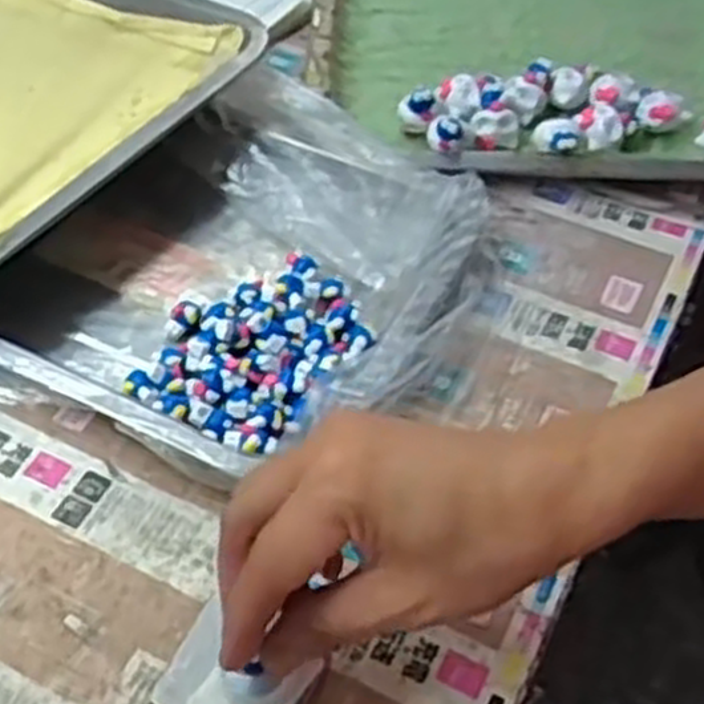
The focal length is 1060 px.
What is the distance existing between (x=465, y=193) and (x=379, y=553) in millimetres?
251

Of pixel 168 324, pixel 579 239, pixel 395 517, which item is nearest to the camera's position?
pixel 395 517

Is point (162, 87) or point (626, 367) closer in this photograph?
point (626, 367)

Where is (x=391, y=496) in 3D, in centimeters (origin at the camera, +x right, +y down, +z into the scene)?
(1.1, 4.4, 32.3)

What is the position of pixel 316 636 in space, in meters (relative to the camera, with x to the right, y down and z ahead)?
(-0.012, 0.095, 0.351)

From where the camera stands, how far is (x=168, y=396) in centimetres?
45.8

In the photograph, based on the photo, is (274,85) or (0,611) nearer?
(0,611)

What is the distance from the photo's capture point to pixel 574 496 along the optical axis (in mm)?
332

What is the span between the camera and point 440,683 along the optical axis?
1.290 ft

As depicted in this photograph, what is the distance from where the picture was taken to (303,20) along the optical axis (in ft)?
2.143

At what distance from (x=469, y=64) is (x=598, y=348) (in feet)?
0.701

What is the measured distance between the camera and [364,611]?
1.121ft

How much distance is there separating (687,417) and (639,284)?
19.3cm

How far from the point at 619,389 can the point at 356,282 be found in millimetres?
131

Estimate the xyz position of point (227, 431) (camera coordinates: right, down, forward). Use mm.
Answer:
(-54, 34, 448)

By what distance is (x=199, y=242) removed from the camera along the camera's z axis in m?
0.545

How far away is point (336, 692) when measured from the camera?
0.383 m

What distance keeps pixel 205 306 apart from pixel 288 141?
11.7 cm

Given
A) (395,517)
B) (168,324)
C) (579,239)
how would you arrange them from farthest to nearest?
(579,239)
(168,324)
(395,517)

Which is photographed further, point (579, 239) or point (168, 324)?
point (579, 239)

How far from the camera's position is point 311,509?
12.81 inches

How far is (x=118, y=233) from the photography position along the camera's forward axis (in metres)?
0.537

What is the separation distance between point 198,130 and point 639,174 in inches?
9.01
